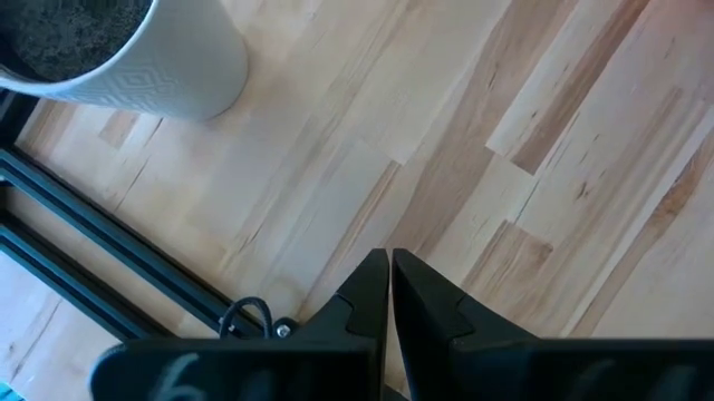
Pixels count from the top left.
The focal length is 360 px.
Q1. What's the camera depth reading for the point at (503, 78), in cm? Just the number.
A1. 28.5

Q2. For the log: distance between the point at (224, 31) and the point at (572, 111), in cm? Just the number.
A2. 26.6

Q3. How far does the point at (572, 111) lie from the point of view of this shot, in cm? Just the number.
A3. 27.8

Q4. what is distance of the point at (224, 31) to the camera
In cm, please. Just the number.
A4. 25.1

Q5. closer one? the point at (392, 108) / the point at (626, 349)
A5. point at (626, 349)

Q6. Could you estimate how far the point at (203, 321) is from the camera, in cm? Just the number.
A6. 29.8

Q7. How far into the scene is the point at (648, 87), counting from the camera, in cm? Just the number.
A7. 27.2

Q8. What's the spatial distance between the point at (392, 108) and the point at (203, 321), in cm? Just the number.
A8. 23.5

